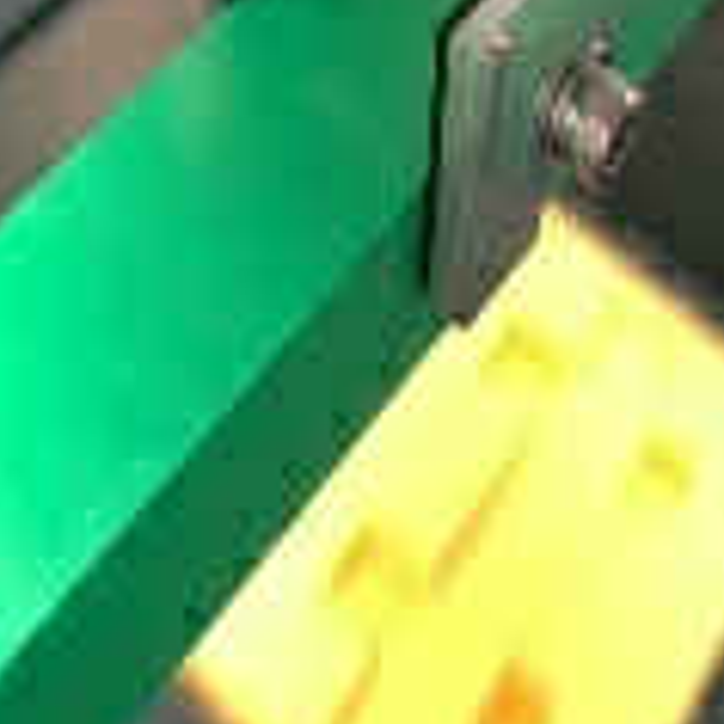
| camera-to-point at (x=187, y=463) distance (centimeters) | 10.9 |
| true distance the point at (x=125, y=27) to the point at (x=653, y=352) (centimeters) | 34.7 |
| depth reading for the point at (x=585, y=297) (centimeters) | 43.7 |
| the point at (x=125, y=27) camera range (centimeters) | 58.2 |
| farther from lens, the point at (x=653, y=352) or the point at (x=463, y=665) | point at (x=653, y=352) |
